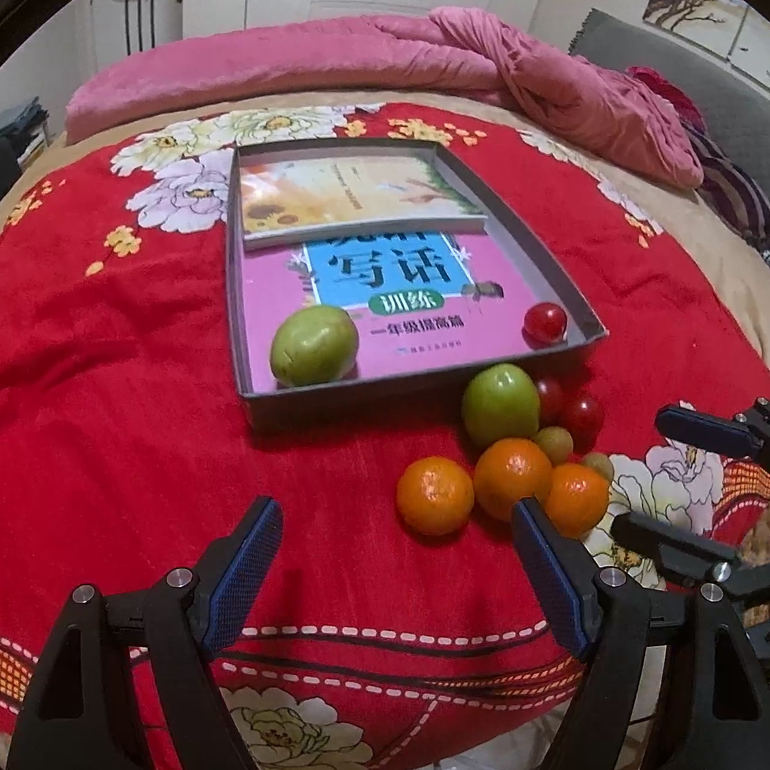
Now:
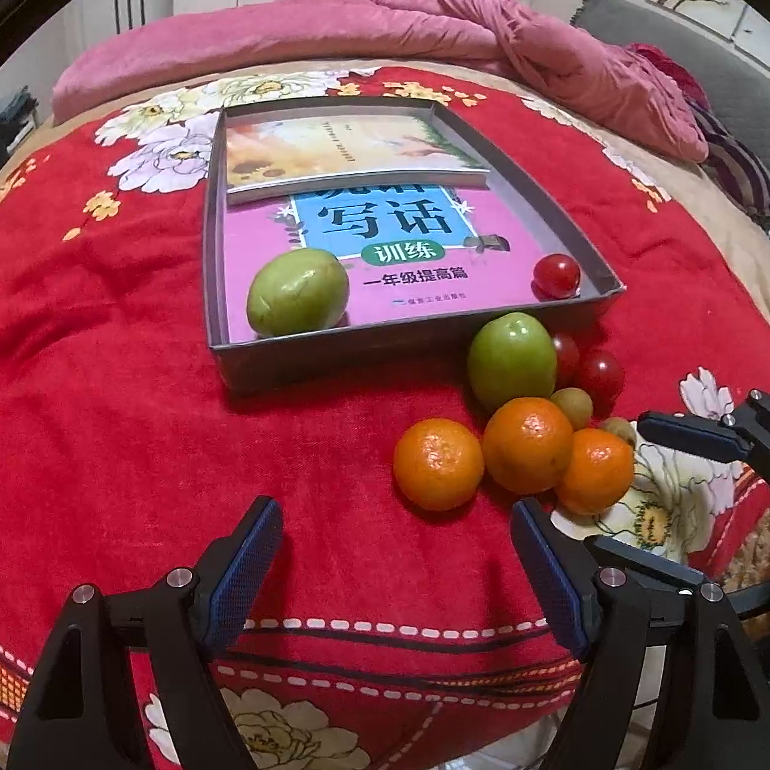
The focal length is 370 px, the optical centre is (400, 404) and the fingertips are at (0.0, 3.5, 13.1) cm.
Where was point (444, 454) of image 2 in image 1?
[439, 488]
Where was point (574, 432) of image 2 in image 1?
[553, 468]
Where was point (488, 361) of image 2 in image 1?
[479, 406]
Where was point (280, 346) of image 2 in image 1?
[301, 396]
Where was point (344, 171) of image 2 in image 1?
[352, 220]
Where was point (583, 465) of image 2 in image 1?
[562, 496]
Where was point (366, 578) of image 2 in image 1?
[372, 592]
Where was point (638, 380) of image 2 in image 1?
[619, 416]
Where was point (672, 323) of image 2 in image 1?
[658, 358]
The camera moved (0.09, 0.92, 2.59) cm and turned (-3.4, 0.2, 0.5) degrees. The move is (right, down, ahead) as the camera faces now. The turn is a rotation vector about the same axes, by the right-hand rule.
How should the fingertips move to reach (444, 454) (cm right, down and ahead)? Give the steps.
In image 1: (439, 488)
Lens distortion: too large to triangulate
Depth ≈ 14.2 cm
Right of the camera = (x - centre x) * depth / focal length = (444 - 400) * 14.2 / 370 = 1.7 cm
Down from the camera = (y - centre y) * depth / focal length = (454 - 404) * 14.2 / 370 = 1.9 cm
Offset = (right, down, depth) - fingertips = (1.7, 1.9, 14.2) - (0.0, 3.5, 13.1) = (1.7, -1.6, 1.1) cm
Between the fingers? maybe
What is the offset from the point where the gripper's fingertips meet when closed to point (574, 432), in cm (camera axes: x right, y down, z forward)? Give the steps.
In image 1: (553, 468)
Lens distortion: small
Without the rotation = (553, 468) rotated by (3.4, -0.2, -0.5) degrees = (551, 444)
Shift in x = 551 - 574 = -23 px
Pixels from centre = 551 - 400 = 151 px
Depth = (focal length * move right - pixels from centre * move ahead) / shift = (370 * 0.09 - 151 * 2.59) / (-23) = (33.3 - 391.09) / (-23) = -357.79 / (-23) = 15.6 cm
Right of the camera ≈ 8.0 cm
Down from the camera ≈ 1.3 cm
Offset = (right, down, depth) - fingertips = (8.0, 1.3, 15.6) - (0.0, 3.5, 13.1) = (8.0, -2.2, 2.5) cm
Between the fingers? no
